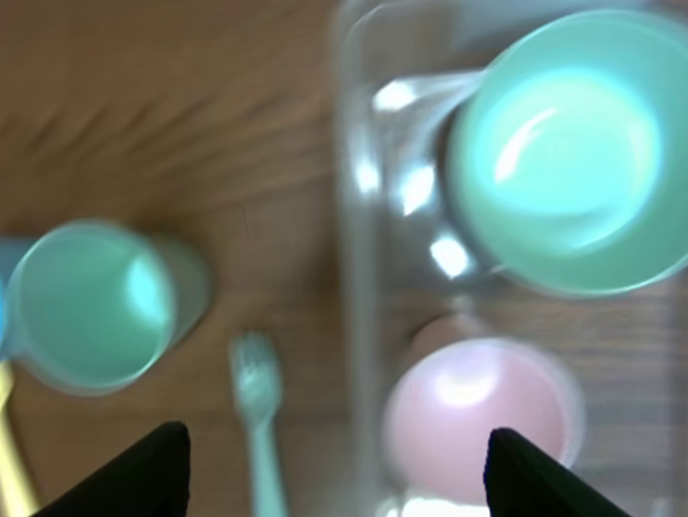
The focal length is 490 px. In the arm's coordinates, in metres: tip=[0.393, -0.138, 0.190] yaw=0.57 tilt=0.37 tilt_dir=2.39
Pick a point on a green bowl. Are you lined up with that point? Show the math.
Green bowl: at (604, 158)
Where the gripper would land: (372, 297)
Error right in the image ≈ 0.119 m
Error up in the image ≈ 0.078 m
Image right, in the arm's axes = (cos(yaw), sin(yaw)) = (cos(0.57), sin(0.57)) = (0.842, 0.540)
Image up, in the arm's axes = (-sin(yaw), cos(yaw)) = (-0.540, 0.842)
Move = error right × image right + error up × image up = 0.119 × (0.842, 0.540) + 0.078 × (-0.540, 0.842) = (0.058, 0.130) m
New position = tip + move = (0.393, -0.138) + (0.058, 0.130) = (0.451, -0.008) m
Length of the move = √(0.058² + 0.130²) = 0.142 m
Lined up (within 0.02 m)? 0.142 ≥ 0.02, so no
